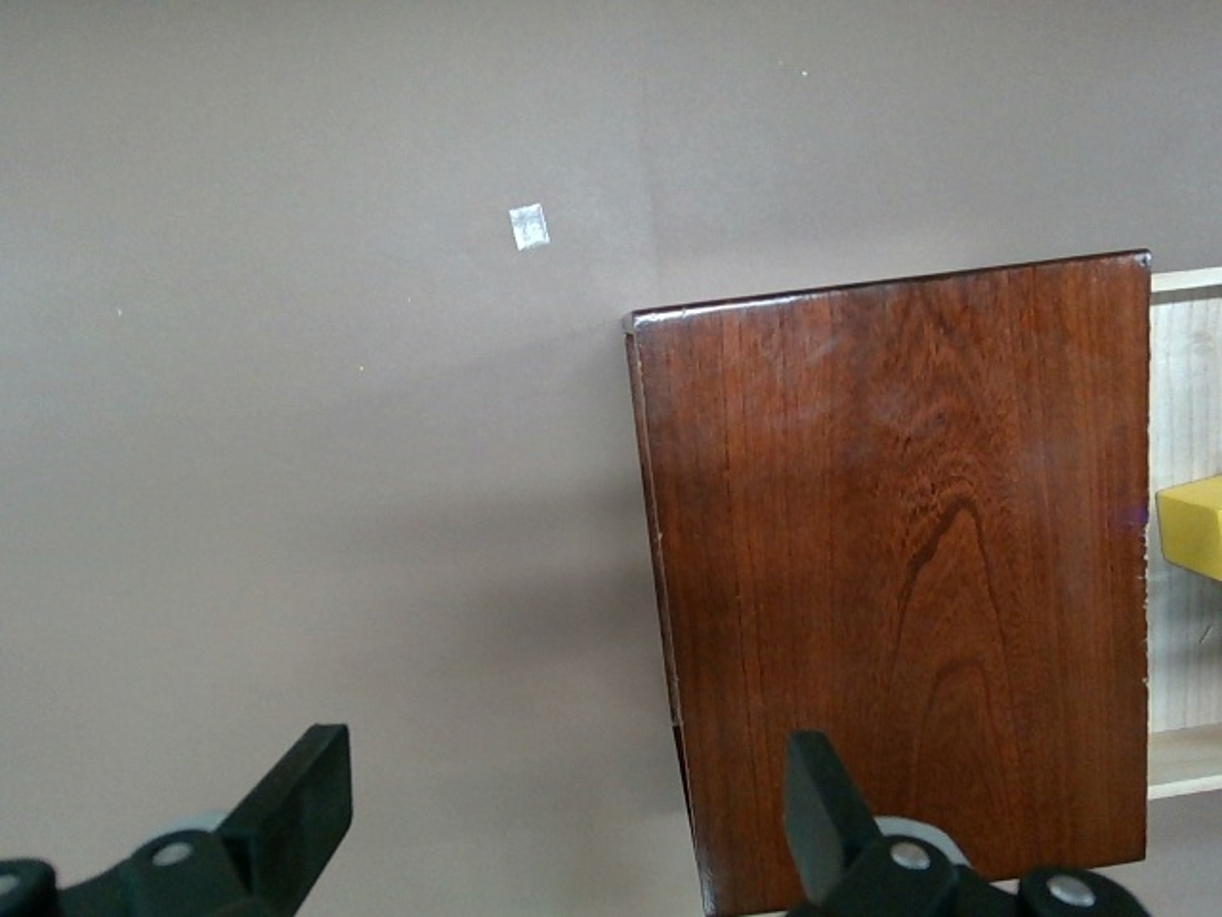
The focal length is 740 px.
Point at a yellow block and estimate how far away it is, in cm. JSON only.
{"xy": [1190, 507], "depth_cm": 45.7}
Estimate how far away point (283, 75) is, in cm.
51.8
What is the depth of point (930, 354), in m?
0.363
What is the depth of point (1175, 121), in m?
0.546
